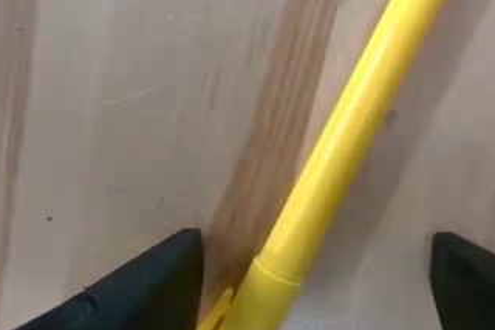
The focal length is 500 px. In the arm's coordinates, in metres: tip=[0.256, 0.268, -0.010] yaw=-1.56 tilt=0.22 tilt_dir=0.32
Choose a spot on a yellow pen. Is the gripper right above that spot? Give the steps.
Yellow pen: pixel (322, 189)
Going straight down, the gripper lands at: (325, 257)
Offset right in the image ≈ -0.001 m
Offset up in the image ≈ 0.018 m
Image right, in the arm's axes = (cos(yaw), sin(yaw)) = (cos(-1.56), sin(-1.56)) = (0.011, -1.000)
Image up, in the arm's axes = (-sin(yaw), cos(yaw)) = (1.000, 0.011)
Move = offset right × image right + offset up × image up = -0.001 × (0.011, -1.000) + 0.018 × (1.000, 0.011) = (0.018, 0.001) m
New position = tip + move = (0.256, 0.268) + (0.018, 0.001) = (0.274, 0.269) m
Distance to move = √(0.018² + 0.001²) = 0.018 m
Lined up (within 0.02 m)? 0.018 < 0.02, so yes
